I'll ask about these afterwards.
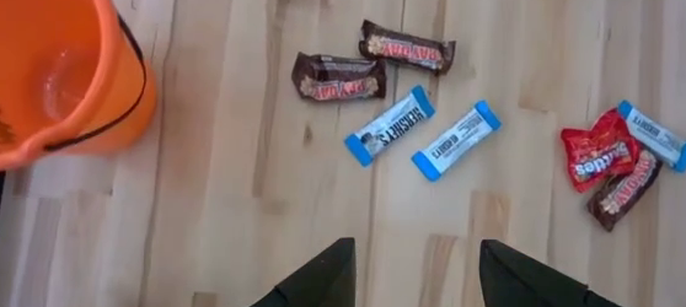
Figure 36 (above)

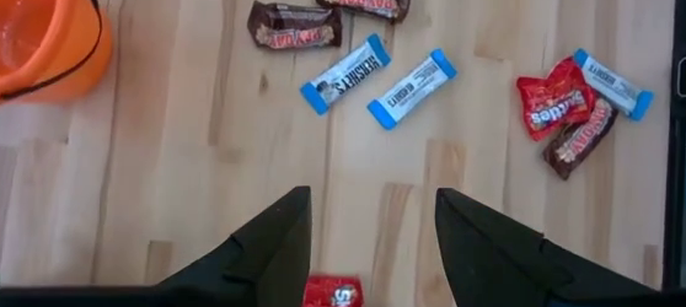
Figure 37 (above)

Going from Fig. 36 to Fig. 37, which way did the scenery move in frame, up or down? Up.
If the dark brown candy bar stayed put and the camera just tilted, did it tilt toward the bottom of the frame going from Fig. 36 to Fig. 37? Yes.
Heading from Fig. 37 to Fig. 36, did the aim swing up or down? Up.
